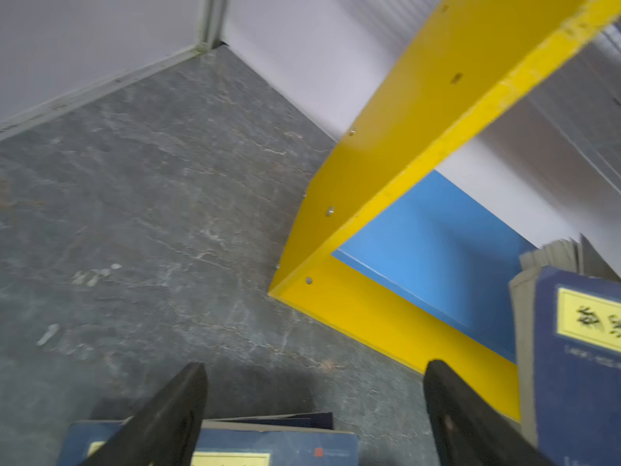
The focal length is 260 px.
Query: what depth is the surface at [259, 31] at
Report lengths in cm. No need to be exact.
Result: Depth: 49 centimeters.
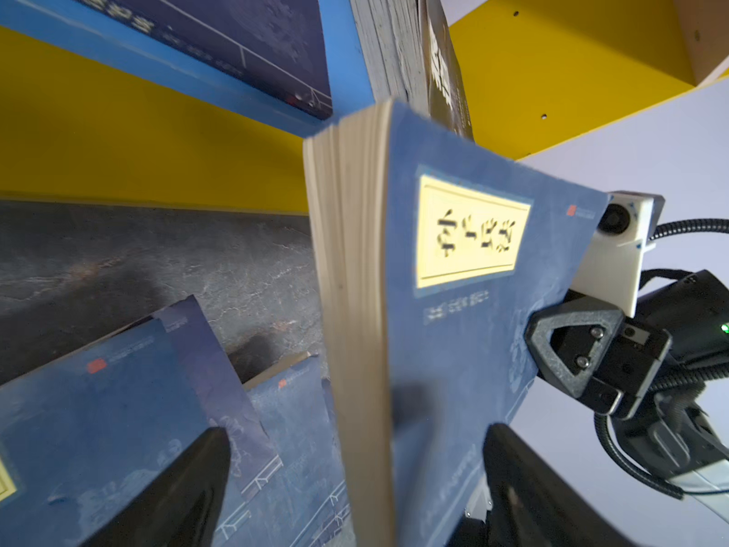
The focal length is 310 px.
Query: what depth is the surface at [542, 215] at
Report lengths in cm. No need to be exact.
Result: Depth: 14 centimeters.
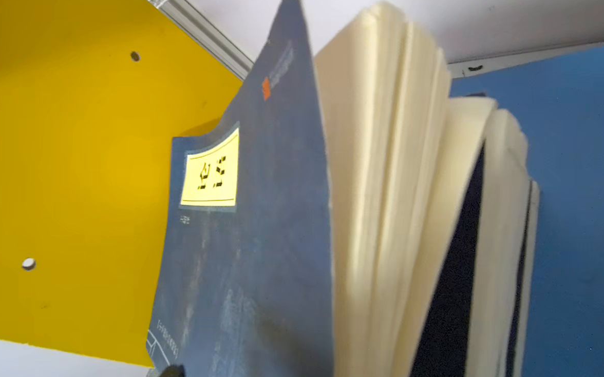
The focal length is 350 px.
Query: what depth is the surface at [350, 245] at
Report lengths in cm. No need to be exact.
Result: Depth: 7 centimeters.
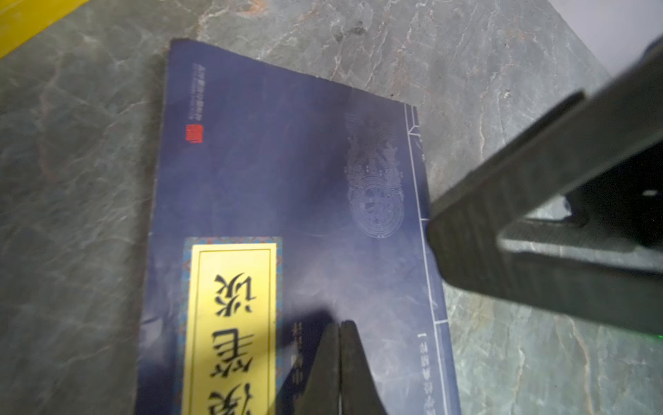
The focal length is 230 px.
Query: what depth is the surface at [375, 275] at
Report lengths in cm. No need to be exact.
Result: Depth: 11 centimeters.
